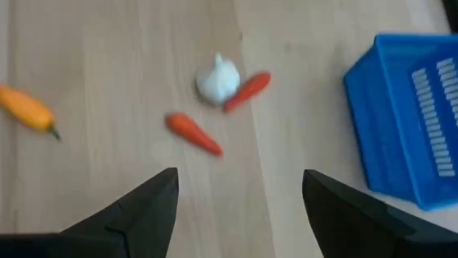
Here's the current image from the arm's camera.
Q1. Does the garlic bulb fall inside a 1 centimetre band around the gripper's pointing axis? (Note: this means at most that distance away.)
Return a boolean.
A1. false

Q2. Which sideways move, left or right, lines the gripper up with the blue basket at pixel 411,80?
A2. right

